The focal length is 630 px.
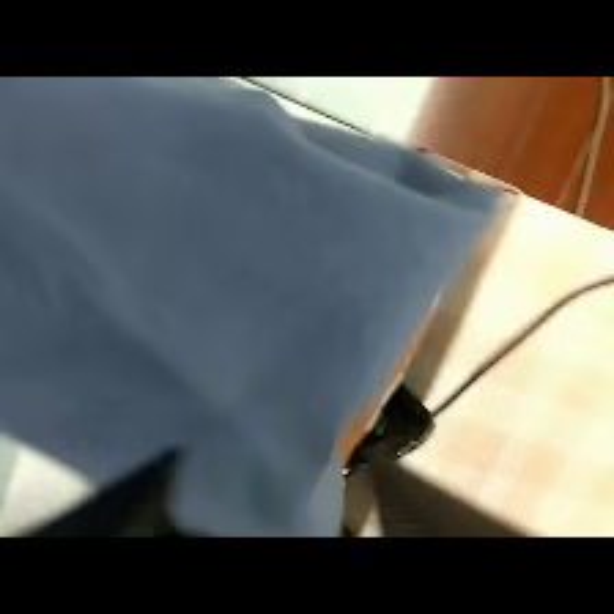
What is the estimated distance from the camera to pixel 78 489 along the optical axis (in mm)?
435

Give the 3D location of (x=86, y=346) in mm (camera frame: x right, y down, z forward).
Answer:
(-105, 3, 367)

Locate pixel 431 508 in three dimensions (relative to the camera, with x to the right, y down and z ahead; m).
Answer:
(0.038, 0.039, 0.146)

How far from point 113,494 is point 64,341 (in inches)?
9.08

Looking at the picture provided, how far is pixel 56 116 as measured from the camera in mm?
349

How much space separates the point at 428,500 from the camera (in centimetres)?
15.1

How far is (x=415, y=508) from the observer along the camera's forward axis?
0.151 metres

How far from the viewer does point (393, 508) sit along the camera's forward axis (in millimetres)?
168

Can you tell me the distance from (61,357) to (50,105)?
0.141 meters

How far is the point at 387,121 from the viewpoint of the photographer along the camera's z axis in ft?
1.375

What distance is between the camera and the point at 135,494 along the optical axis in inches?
6.08

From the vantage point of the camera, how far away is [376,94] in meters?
0.412

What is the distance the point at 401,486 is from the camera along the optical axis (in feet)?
0.532

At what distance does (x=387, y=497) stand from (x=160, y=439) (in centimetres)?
22.5

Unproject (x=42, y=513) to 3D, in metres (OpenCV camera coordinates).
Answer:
(-0.155, 0.120, 0.435)
